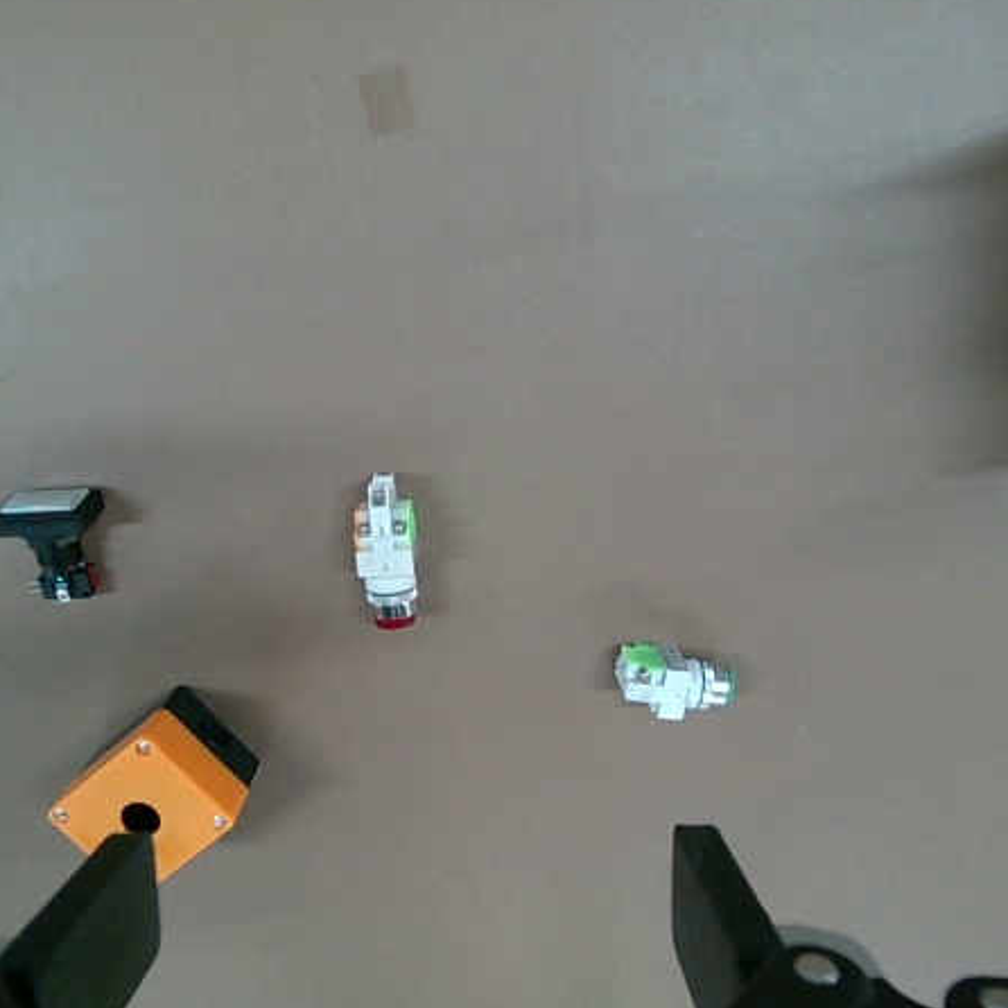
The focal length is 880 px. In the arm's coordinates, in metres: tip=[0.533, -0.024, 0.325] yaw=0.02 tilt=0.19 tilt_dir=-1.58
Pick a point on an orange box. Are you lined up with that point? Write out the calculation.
Orange box: at (157, 787)
Where the gripper would land: (458, 461)
Error right in the image: about -0.164 m
Error up in the image: about -0.160 m
Image right, in the arm's axes = (cos(yaw), sin(yaw)) = (cos(0.02), sin(0.02)) = (1.000, 0.020)
Image up, in the arm's axes = (-sin(yaw), cos(yaw)) = (-0.020, 1.000)
Move = error right * image right + error up * image up = -0.164 * (1.000, 0.020) + (-0.160) * (-0.020, 1.000) = (-0.161, -0.163) m
Target = tip + move = (0.533, -0.024) + (-0.161, -0.163) = (0.372, -0.187) m
Distance to move = sqrt((-0.161)^2 + (-0.163)^2) = 0.229 m
Lined up (within 0.02 m)? 0.229 >= 0.02, so no
